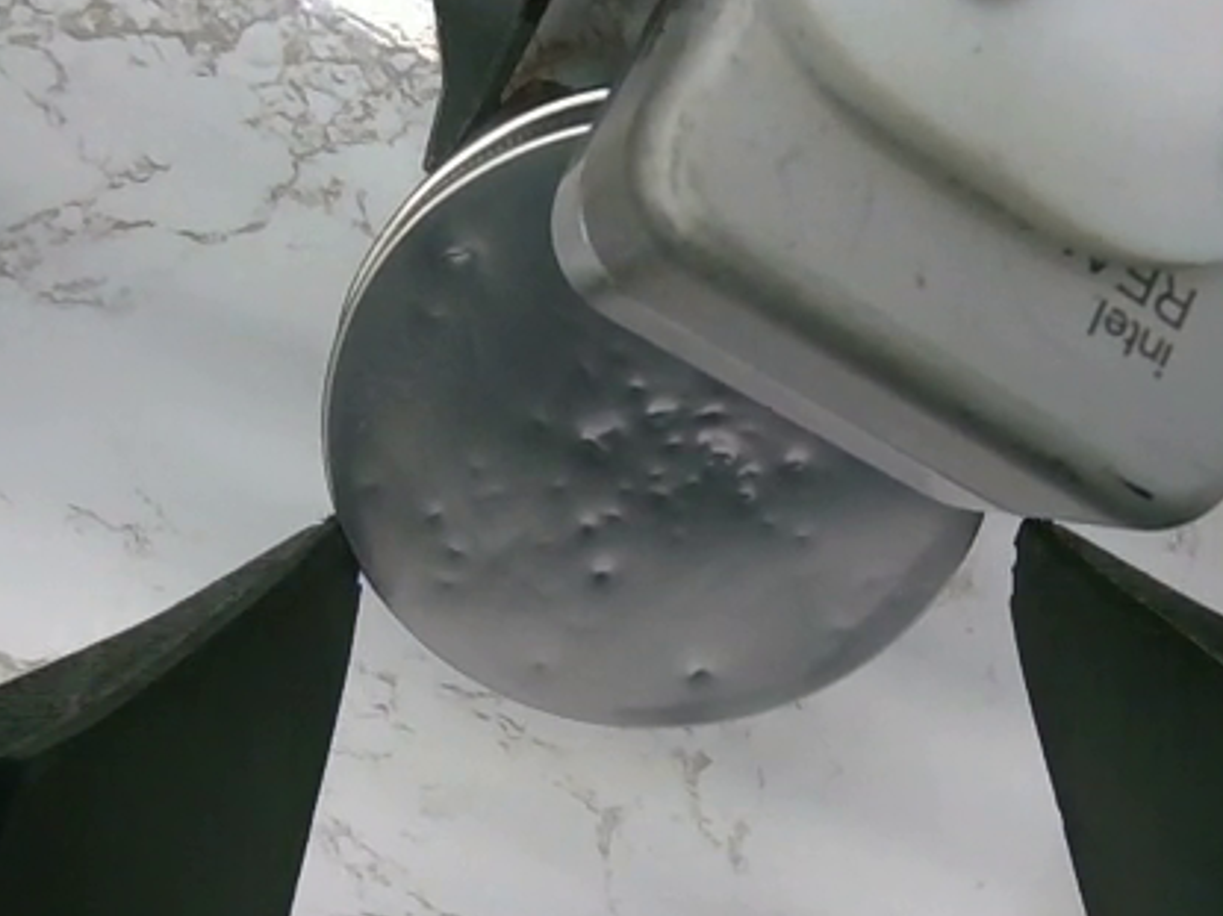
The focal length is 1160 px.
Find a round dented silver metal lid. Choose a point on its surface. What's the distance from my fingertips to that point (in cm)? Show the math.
Where the fingertips would meet: at (681, 570), depth ~ 14.9 cm
Round dented silver metal lid: at (626, 546), depth ~ 14.5 cm
Forward = object depth - fingertip depth = 14.5 - 14.9 = -0.4 cm
Right of the fingertips ~ -0.7 cm
Down from the fingertips ~ -0.3 cm
Straight-line distance = sqrt(forward**2 + right**2 + down**2) = sqrt((-0.4)**2 + (-0.7)**2 + (-0.3)**2) = 0.9 cm
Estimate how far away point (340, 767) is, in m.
0.280
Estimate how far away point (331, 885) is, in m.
0.293
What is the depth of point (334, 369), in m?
0.136
